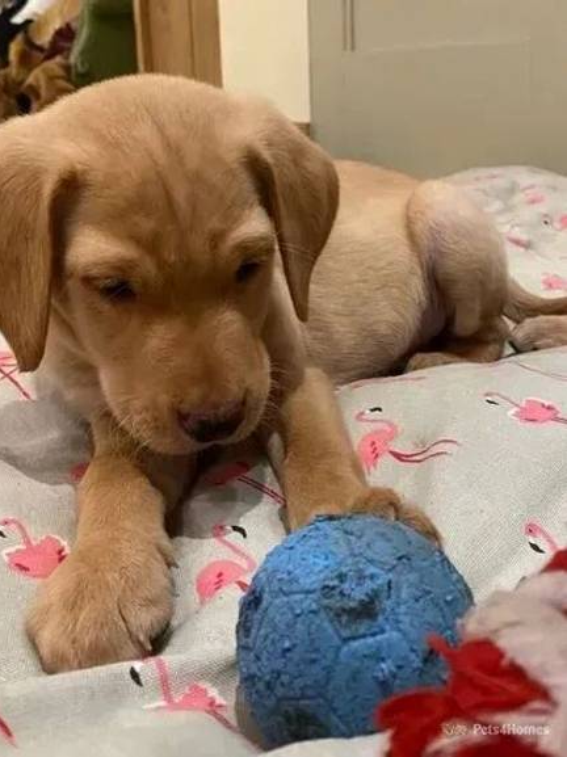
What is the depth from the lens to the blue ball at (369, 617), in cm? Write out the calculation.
Opposite edges: (240, 603), (473, 603)
Physical size parallel to the image plane ~ 5.9 cm
Apparent size = 473 - 240 = 233 px
Focal length ~ 860 px
Depth = focal length * physical size / apparent size = 860 * 5.9 / 233 = 21.8 cm
